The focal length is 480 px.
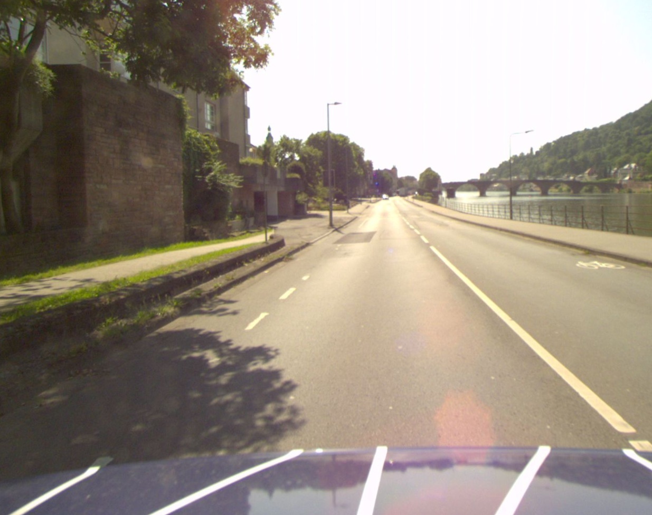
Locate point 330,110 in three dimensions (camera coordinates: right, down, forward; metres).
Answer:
(0.43, -9.78, 31.20)

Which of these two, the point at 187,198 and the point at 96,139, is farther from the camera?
the point at 187,198

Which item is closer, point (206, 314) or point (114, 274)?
point (206, 314)

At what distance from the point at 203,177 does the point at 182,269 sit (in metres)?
12.4

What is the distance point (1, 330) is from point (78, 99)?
27.5 feet

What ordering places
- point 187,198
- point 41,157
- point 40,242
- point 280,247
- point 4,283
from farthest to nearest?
1. point 187,198
2. point 280,247
3. point 41,157
4. point 40,242
5. point 4,283

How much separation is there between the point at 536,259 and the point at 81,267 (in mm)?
11609

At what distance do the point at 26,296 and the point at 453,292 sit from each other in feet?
23.5

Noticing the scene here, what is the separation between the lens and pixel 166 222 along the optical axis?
57.7 feet

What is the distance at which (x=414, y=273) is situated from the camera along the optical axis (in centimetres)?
1120

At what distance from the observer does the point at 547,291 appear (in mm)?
8380

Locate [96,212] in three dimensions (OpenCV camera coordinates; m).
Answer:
(-6.01, -1.25, 13.59)

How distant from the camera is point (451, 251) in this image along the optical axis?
15025mm

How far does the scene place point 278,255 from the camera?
15.5 meters

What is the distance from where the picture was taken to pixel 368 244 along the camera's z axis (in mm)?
18675

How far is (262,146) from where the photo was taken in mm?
33083

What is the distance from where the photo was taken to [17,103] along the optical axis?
11.3 meters

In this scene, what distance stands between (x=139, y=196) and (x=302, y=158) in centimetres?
3776

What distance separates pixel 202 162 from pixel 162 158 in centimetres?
527

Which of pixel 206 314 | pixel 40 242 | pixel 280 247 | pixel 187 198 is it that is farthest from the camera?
pixel 187 198

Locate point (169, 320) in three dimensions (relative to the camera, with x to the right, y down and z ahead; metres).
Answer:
(-2.19, 0.86, 7.36)

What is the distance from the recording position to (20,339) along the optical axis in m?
5.43

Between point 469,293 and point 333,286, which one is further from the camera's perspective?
point 333,286
